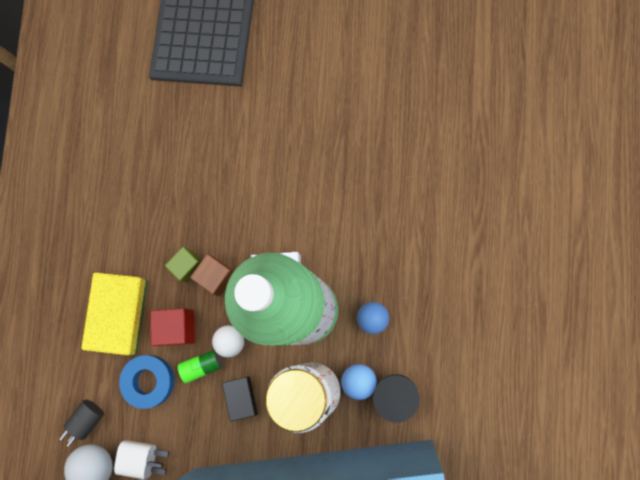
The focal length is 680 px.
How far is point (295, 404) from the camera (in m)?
0.719
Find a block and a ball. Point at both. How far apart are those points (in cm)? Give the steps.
Block: pixel (212, 275), depth ≈ 85.8 cm
Ball: pixel (358, 381), depth ≈ 81.2 cm
Difference across the image ≈ 22.0 cm
Depth difference = 85.8 - 81.2 = 4.6 cm
Distance = √(difference across the image² + depth difference²) = √(22.0² + 4.6²) = 22.5 cm
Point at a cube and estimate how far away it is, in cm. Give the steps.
Pixel: (172, 327)
Edges: (151, 328), (194, 325)
Span in the image = √((194 - 151)² + (328 - 325)²) = 43 px
Real span ≈ 5.4 cm
Distance = focal length · real span / span in the image = 680 · 5.4 / 43 = 85.4 cm
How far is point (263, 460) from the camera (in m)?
0.849
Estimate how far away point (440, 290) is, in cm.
85.9
